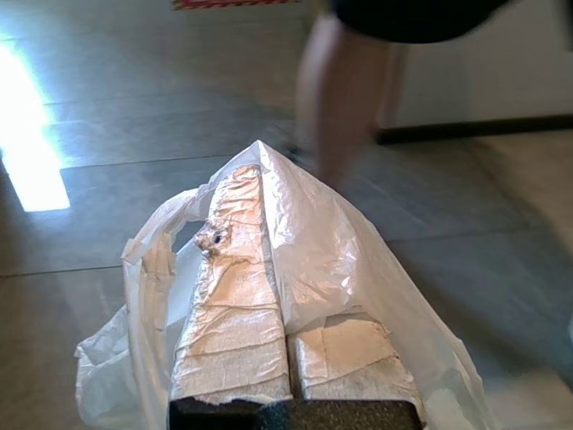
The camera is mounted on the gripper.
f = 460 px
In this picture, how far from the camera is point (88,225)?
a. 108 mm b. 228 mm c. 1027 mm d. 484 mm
c
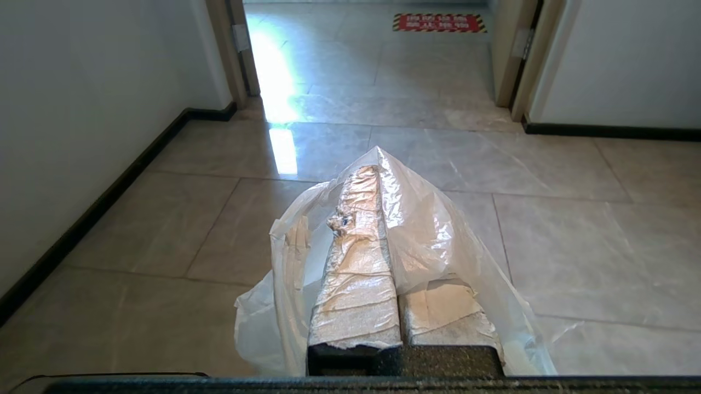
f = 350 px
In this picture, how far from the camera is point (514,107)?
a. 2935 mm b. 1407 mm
b
